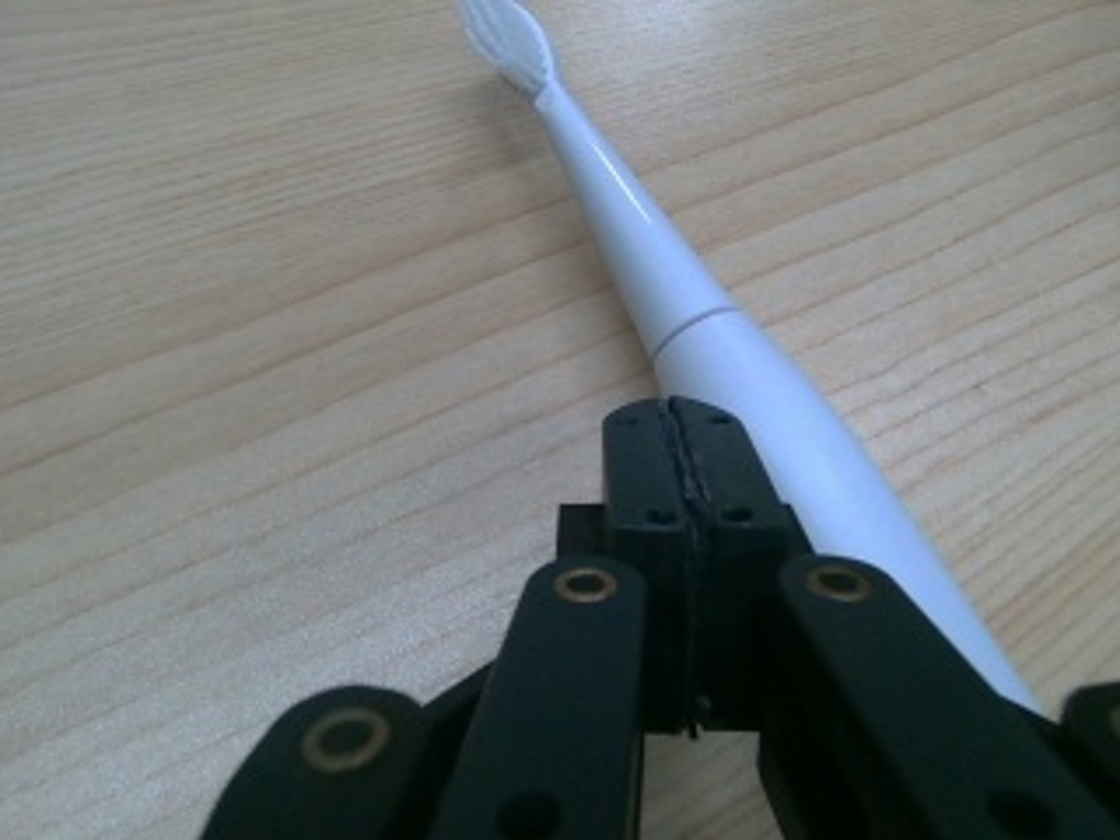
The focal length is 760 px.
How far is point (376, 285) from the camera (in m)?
0.13
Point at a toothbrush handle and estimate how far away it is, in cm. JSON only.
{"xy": [726, 369], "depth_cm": 9.8}
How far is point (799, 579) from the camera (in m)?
0.07
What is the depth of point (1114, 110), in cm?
16.4
